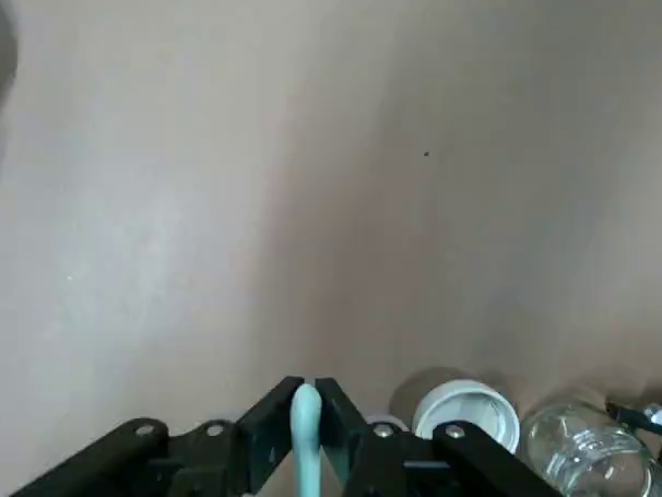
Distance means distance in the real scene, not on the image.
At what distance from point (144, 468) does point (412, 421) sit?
0.894 feet

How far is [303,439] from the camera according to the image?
0.420ft

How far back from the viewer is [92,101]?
28.4 centimetres

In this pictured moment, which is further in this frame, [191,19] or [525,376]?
[525,376]

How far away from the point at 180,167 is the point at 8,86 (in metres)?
0.119

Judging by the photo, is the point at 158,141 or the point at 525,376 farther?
the point at 525,376

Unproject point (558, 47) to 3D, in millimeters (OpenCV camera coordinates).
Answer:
(162, -143, 301)

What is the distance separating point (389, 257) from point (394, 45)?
148mm

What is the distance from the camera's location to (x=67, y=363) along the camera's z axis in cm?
31.0

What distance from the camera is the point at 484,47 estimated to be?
29.7cm

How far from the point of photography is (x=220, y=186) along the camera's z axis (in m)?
0.299

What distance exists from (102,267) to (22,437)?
0.485 feet

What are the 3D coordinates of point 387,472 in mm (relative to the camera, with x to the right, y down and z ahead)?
(12, 46, 86)

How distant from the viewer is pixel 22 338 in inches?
12.01

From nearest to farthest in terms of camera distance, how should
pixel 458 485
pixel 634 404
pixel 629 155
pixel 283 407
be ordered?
1. pixel 458 485
2. pixel 283 407
3. pixel 629 155
4. pixel 634 404

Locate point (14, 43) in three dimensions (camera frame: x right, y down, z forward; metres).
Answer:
(-0.203, -0.132, 0.276)

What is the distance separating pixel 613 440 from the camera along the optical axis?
12.19 inches

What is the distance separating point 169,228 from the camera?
11.85 inches

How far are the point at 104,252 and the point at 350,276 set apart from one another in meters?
0.177

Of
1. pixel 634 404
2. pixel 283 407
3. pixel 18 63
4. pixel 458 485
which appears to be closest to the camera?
pixel 458 485

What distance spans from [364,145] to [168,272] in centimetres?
16.7

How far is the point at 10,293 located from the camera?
0.300 metres

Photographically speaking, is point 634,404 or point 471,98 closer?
point 471,98
